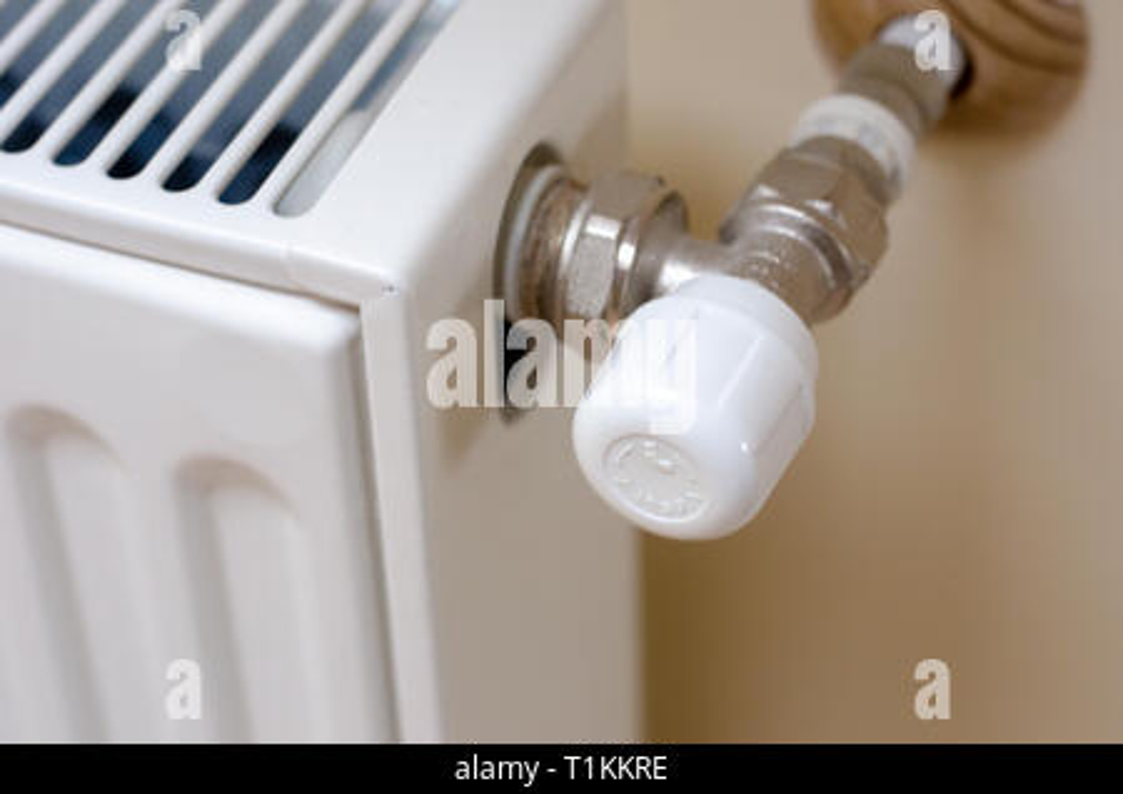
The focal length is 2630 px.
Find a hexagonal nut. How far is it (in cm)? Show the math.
Position in the image: (607, 243)
Endpoints: (575, 315), (640, 176)
Size in the image = √((640 - 575)² + (315 - 176)²) = 153 px
Physical size ≈ 3.0 cm
Depth = focal length · physical size / size in the image = 2630 · 3.0 / 153 = 51.6 cm
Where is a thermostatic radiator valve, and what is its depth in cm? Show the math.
Position in the image: (722, 298)
Endpoints: (587, 473), (917, 28)
Size in the image = √((917 - 587)² + (473 - 28)²) = 554 px
Physical size ≈ 10.7 cm
Depth = focal length · physical size / size in the image = 2630 · 10.7 / 554 = 50.8 cm
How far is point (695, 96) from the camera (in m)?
0.618
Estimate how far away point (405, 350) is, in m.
0.477
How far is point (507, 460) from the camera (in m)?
0.547
